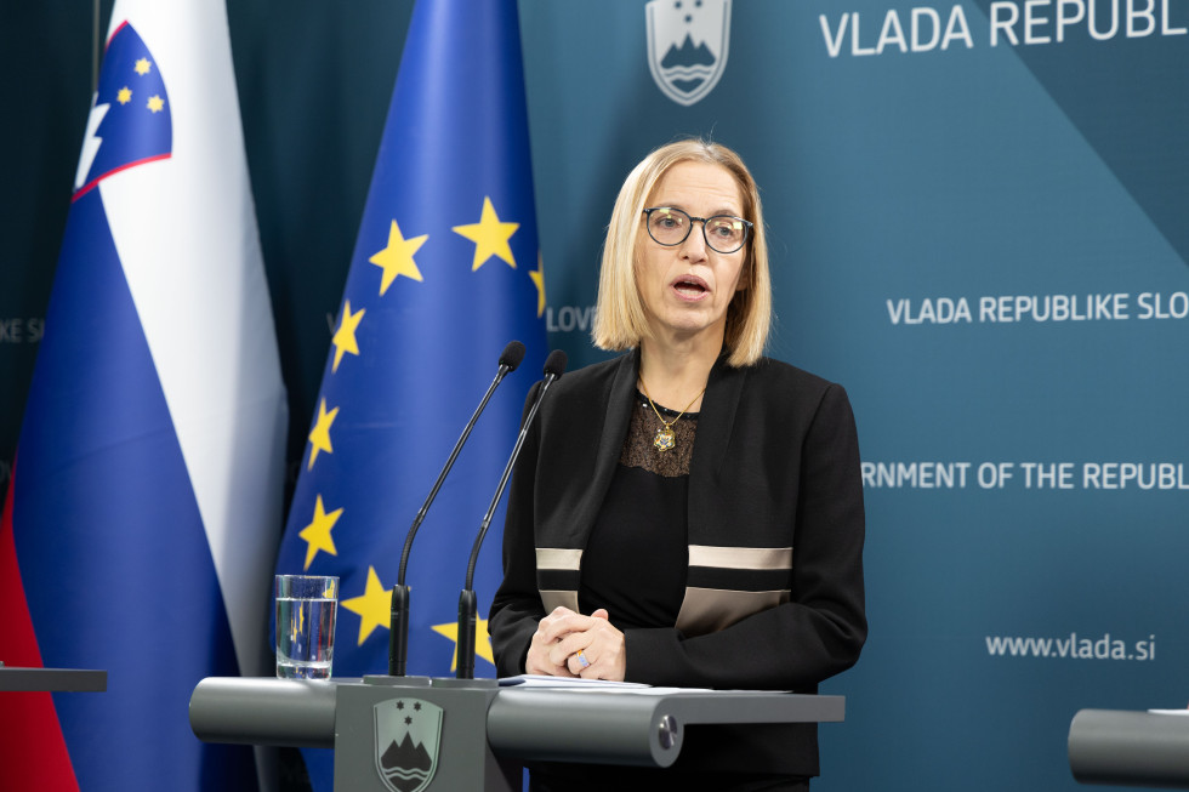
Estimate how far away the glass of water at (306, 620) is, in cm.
463.6
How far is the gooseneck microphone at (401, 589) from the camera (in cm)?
450.8
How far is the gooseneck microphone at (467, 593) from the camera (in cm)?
448.2
